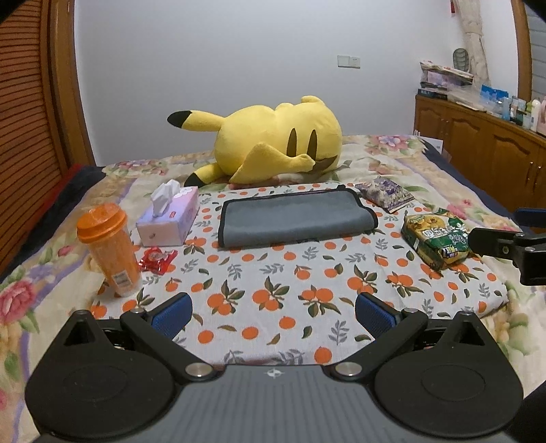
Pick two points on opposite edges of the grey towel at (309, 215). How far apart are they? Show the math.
Actual size ≈ 29.4 cm
Edges: (218, 228), (369, 207)
Apparent size = √((369 - 218)² + (228 - 207)²) = 152 px
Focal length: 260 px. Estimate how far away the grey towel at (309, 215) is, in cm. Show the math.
Distance from the camera = focal length × actual size / apparent size = 260 × 29.4 / 152 = 50.3 cm
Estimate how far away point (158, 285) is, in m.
0.37
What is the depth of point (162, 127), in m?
1.53
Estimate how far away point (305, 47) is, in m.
1.35
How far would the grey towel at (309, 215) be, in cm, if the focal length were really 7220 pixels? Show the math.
Distance from the camera = focal length × actual size / apparent size = 7220 × 29.4 / 152 = 1396.5 cm
